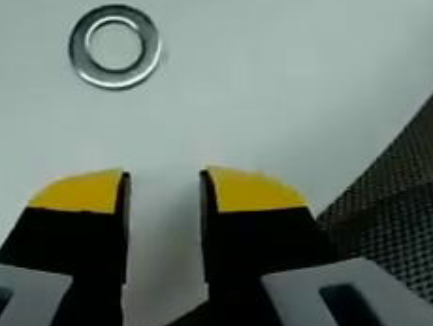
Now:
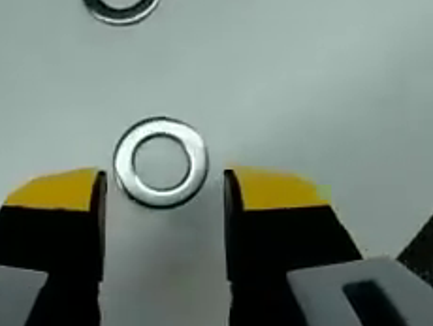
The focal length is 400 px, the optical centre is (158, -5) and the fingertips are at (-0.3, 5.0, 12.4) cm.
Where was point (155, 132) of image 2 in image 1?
[113, 19]
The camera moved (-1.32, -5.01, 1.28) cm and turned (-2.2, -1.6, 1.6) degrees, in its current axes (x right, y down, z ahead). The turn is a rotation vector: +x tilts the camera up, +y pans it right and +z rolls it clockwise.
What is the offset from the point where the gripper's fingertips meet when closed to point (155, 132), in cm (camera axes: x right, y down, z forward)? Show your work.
Same point in image 1: (113, 19)
Lens distortion: small
Without the rotation = (113, 19) rotated by (2.2, 1.6, -1.6) degrees = (125, 5)
Shift in y = 5 - 132 = -127 px
Pixels from centre = 5 - (-5) = 10 px
Depth = (focal length * move down - pixels from centre * move ahead) / shift = (400 * (-5.01) - 10 * 1.28) / (-127) = (-2004 - 12.8) / (-127) = -2016.8 / (-127) = 15.9 cm
Right of the camera: about -0.2 cm
Down from the camera: about 5.6 cm
Offset = (right, down, depth) - fingertips = (-0.2, 5.6, 15.9) - (-0.3, 5.0, 12.4) = (0.1, 0.6, 3.5) cm
Between the fingers? no
